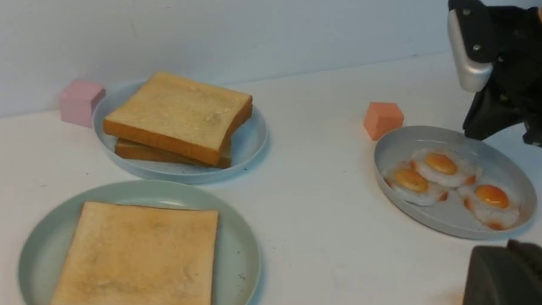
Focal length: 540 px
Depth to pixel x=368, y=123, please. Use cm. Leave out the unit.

69.7

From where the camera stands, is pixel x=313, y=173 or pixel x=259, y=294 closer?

pixel x=259, y=294

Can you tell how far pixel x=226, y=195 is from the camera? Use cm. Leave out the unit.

57.0

